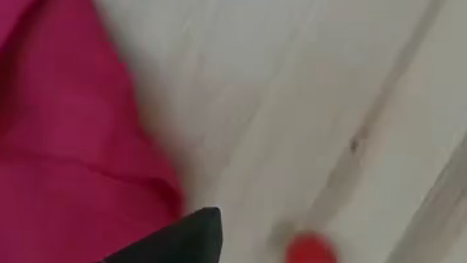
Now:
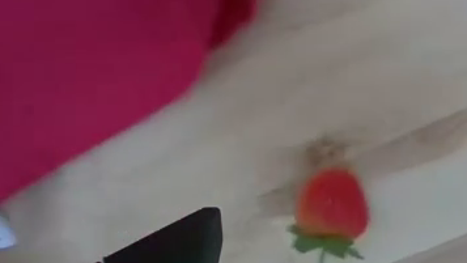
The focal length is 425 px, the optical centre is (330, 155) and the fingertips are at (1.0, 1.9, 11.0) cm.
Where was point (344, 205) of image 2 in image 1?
[315, 257]
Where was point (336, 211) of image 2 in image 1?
out of view
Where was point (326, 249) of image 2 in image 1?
out of view
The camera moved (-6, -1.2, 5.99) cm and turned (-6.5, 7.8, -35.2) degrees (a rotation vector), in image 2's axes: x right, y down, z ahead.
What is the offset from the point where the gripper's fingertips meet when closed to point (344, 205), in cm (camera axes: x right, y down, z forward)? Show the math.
Same point in image 1: (315, 257)
Lens distortion: small
Corrected for the turn = (315, 257) rotated by (6.5, -7.8, 35.2) degrees = (218, 167)
Disparity in x = 218 − 344 = -126 px
Pixels from centre = 218 − 330 = -112 px
Depth = (focal length × move right − pixels from centre × move ahead) / disparity = (425 × (-6) − (-112) × 5.99) / (-126) = (-2550 − (-670.88)) / (-126) = -1879.12 / (-126) = 14.9 cm
Right of the camera = (x − centre x) × depth / focal length = (344 − 330) × 14.9 / 425 = 0.5 cm
Down from the camera = (y − centre y) × depth / focal length = (205 − 155) × 14.9 / 425 = 1.8 cm
From the fingertips = (right, down, depth) − fingertips = (0.5, 1.8, 14.9) − (1.0, 1.9, 11.0) = (-0.5, -0.1, 3.9) cm
Between the fingers? no
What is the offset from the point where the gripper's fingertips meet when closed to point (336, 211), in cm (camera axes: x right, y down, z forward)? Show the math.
Same point in image 1: out of view, so can't triangulate
Depth by eye ≈ 14.2 cm
Right of the camera = (x − centre x) × depth / focal length = (336 − 330) × 14.2 / 425 = 0.2 cm
Down from the camera = (y − centre y) × depth / focal length = (211 − 155) × 14.2 / 425 = 1.9 cm
From the fingertips = (right, down, depth) − fingertips = (0.2, 1.9, 14.2) − (1.0, 1.9, 11.0) = (-0.8, 0.0, 3.2) cm
Between the fingers? no
